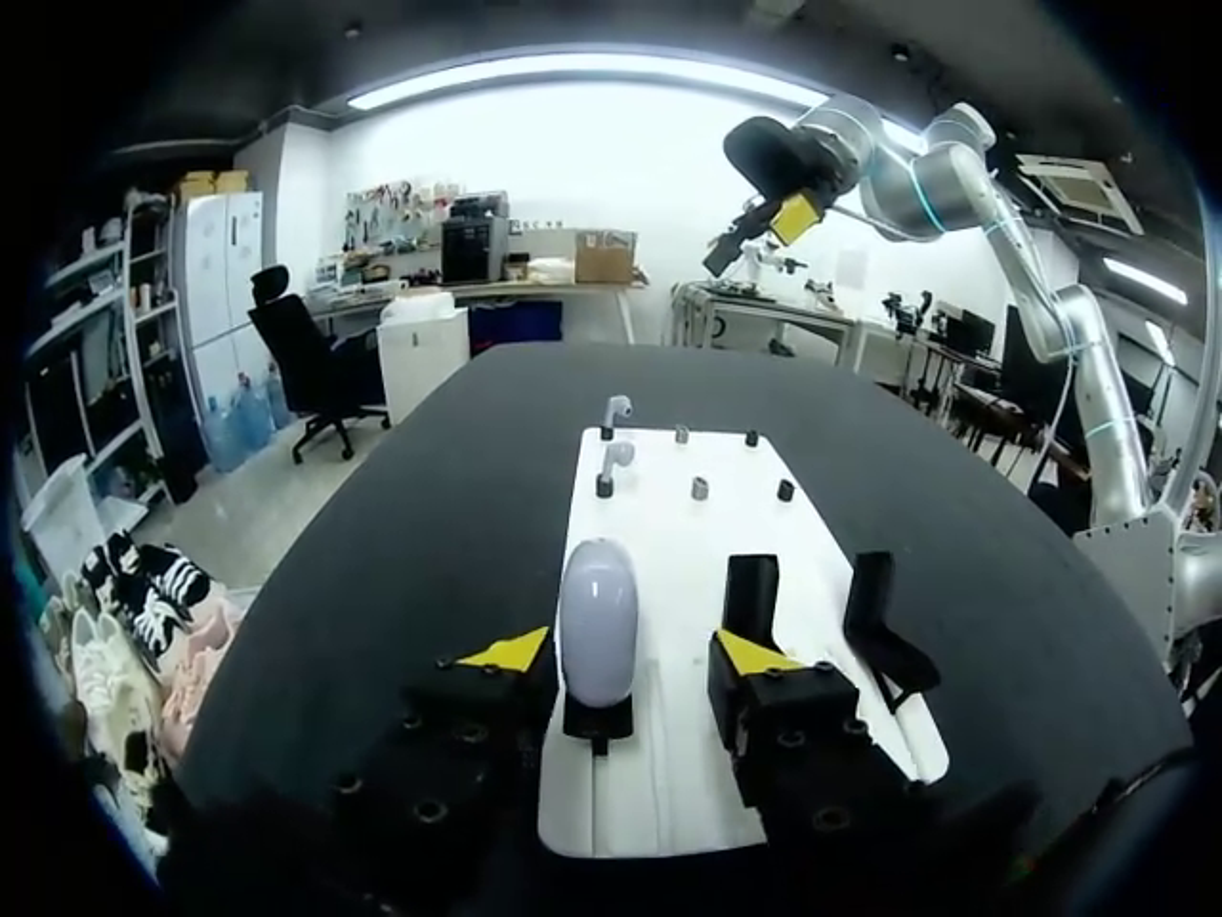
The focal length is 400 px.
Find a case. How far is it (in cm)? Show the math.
Position in the image: (596, 621)
Edges: (558, 622), (638, 622)
Size in pixels = 638 - 558 = 80 px
True size: about 2.3 cm
Distance from the camera = focal length * true size / size in pixels = 400 * 2.3 / 80 = 11.5 cm
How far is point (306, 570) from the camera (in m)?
0.175
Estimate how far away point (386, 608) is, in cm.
16.6
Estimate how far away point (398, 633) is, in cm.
15.5
